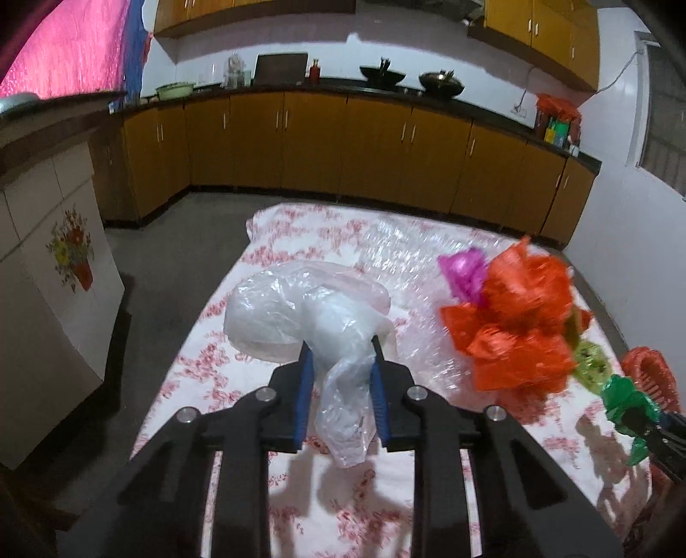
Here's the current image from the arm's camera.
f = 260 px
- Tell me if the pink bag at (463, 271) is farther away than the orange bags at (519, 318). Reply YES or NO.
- YES
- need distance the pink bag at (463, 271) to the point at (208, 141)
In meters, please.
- About 1.9 m
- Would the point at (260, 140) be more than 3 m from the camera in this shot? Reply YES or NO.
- NO
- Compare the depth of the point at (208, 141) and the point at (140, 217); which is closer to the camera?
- The point at (140, 217)
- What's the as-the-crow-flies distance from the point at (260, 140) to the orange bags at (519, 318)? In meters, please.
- About 1.7 m
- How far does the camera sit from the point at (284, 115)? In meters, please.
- About 1.3 m
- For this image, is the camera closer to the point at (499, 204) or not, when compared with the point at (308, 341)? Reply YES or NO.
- NO
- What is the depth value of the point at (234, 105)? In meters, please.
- About 1.3 m
